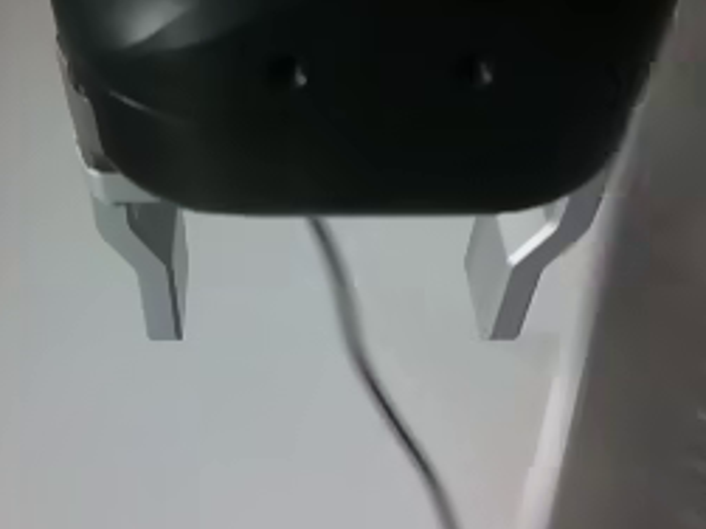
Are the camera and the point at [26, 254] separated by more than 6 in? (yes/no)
yes
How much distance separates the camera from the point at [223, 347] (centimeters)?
around 36.1 cm
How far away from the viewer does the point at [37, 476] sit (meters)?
around 0.338 m
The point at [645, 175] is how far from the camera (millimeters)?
around 382 mm
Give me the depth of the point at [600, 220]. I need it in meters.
around 0.373 m
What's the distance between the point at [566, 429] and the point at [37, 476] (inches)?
around 8.3 in
